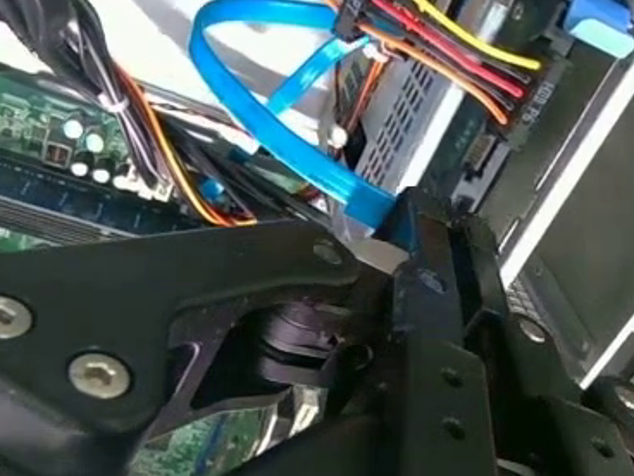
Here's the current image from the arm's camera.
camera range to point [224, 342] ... 4.1 inches
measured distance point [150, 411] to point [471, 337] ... 2.9 inches
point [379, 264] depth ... 4.8 inches
